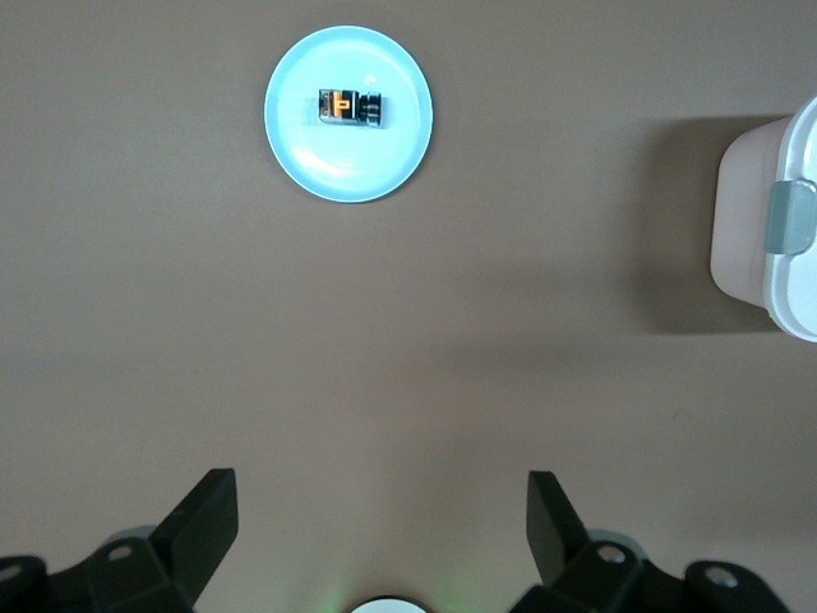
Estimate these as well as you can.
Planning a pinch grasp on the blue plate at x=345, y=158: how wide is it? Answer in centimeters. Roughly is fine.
19
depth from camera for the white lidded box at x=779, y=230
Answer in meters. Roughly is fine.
0.45
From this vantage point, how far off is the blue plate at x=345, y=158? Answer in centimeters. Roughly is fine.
57
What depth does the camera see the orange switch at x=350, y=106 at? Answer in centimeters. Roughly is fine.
52
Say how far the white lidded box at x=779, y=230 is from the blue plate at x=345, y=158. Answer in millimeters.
441
